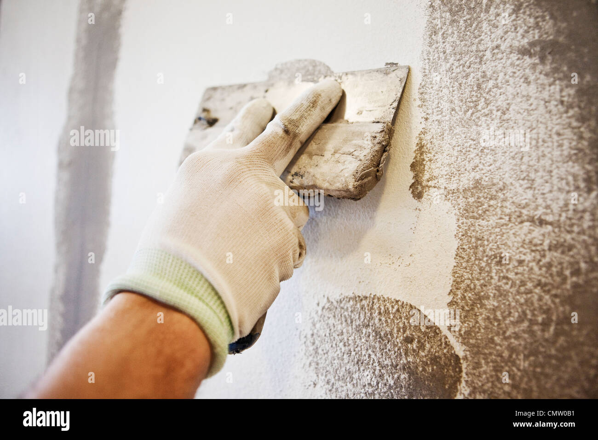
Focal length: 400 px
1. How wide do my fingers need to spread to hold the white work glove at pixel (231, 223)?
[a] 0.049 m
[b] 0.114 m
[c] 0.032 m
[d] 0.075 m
[b]
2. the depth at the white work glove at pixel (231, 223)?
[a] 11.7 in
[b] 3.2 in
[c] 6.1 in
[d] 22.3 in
[a]
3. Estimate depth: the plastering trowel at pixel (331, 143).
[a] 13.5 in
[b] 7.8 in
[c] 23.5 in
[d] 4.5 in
[a]
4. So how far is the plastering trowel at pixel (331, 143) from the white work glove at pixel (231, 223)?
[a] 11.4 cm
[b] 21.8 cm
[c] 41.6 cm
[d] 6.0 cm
[a]
